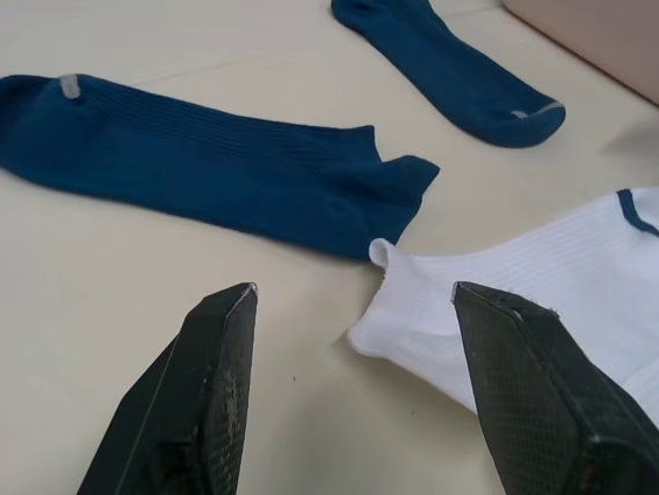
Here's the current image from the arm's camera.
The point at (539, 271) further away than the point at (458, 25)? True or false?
False.
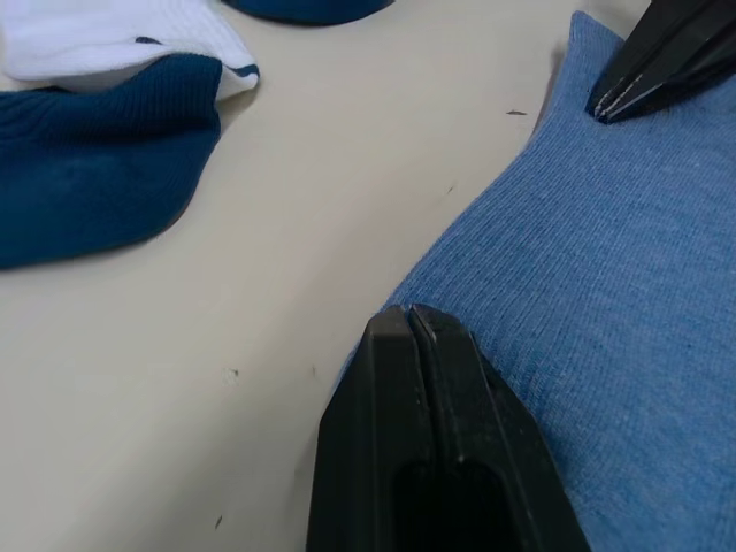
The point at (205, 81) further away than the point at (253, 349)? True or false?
True.
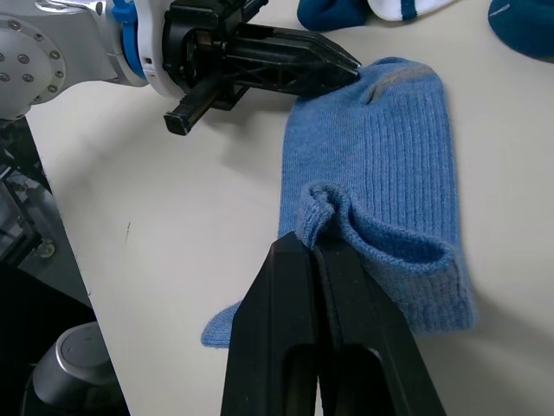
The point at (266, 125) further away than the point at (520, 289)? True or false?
True.
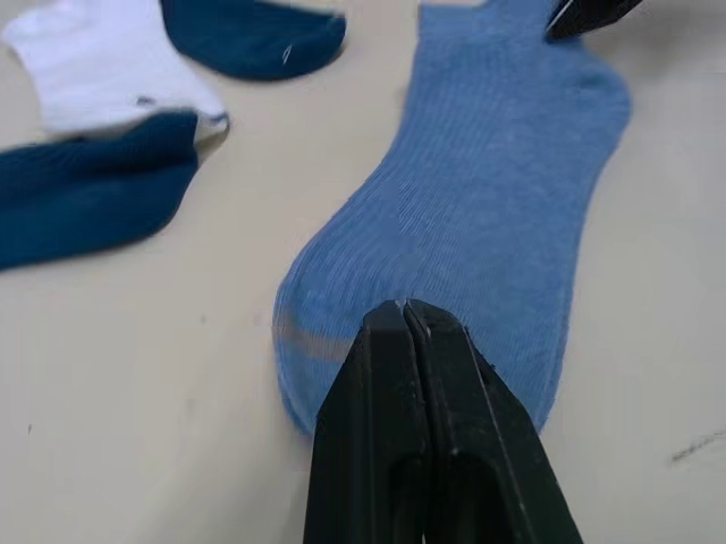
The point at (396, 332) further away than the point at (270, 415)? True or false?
False.
